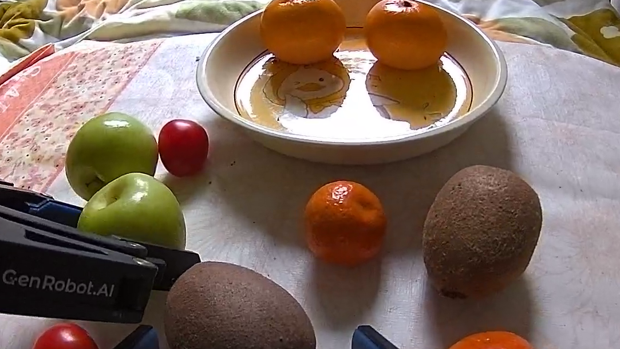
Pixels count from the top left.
**Which lies at the greater depth: the bowl or the cloth at <606, 302>?**
bowl

**How wide do my fingers need to spread to hold the small red fruit at <183, 139> in mm? Just the number.**
29

**So how far away from us is the small red fruit at <183, 139> in this picture in mm? Just the number.**
243

